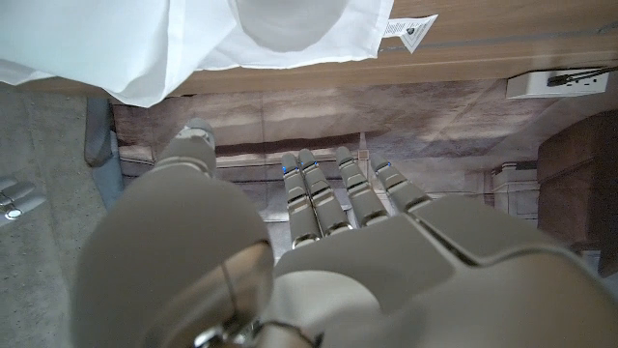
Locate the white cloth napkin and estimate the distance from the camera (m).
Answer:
(194, 34), 0.217 m

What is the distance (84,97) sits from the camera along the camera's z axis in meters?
0.771

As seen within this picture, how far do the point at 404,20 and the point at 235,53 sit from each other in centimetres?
25.3

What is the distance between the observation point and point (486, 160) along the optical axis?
55.5 centimetres

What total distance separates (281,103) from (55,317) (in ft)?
3.239

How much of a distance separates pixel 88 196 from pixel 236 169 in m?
0.577

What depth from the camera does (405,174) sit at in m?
0.589

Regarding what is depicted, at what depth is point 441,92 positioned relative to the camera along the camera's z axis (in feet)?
1.871

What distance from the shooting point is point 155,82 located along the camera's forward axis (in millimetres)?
251

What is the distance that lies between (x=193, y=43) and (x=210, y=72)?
271 mm

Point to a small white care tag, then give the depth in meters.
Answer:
(412, 30), 0.276 meters

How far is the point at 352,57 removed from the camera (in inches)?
13.98

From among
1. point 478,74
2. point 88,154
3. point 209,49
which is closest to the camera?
point 209,49

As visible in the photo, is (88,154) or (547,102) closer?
(547,102)

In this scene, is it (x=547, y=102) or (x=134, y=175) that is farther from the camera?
(x=134, y=175)

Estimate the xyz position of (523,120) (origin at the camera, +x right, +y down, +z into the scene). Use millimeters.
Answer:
(556, -138, 544)

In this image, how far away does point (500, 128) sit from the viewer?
1.803 feet

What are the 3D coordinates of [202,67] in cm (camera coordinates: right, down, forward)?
(-19.9, -20.2, 41.9)

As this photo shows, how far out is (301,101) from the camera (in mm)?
650
